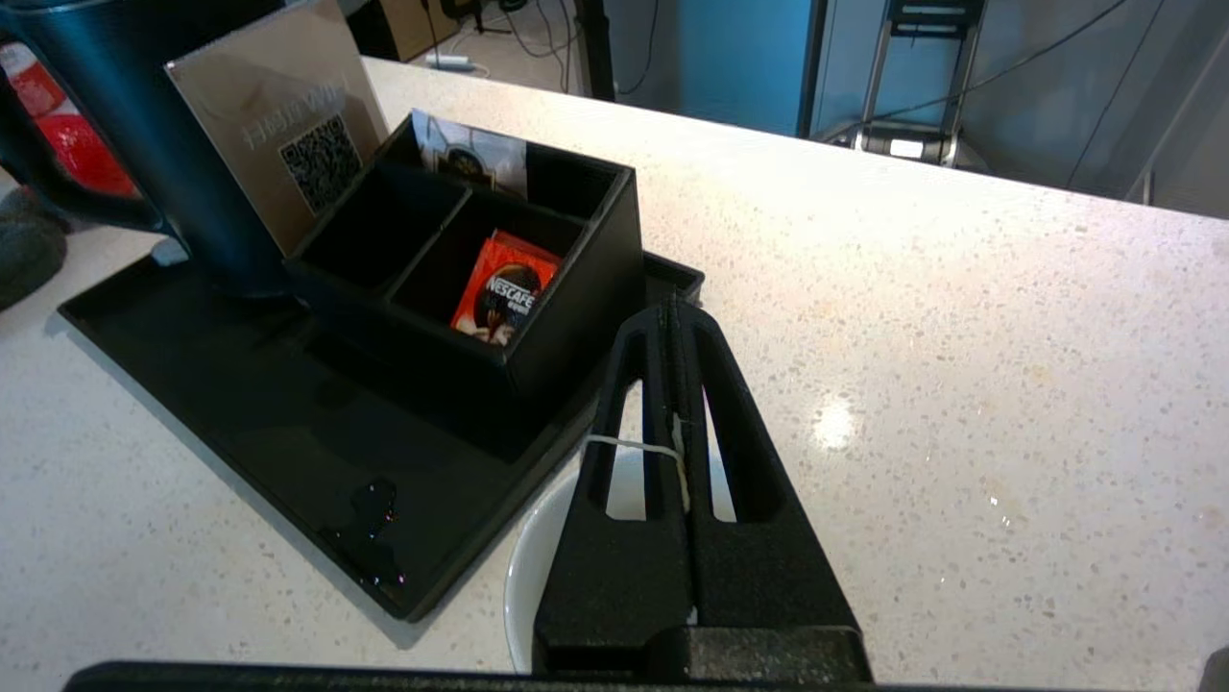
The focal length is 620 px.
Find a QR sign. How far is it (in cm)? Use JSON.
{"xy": [322, 157], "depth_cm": 36.9}
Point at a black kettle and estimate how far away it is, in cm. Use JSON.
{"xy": [104, 41], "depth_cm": 29.6}
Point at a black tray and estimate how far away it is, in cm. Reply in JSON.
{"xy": [381, 462], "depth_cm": 32.2}
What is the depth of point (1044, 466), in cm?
28.1
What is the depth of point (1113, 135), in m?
1.23
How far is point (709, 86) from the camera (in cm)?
159.2
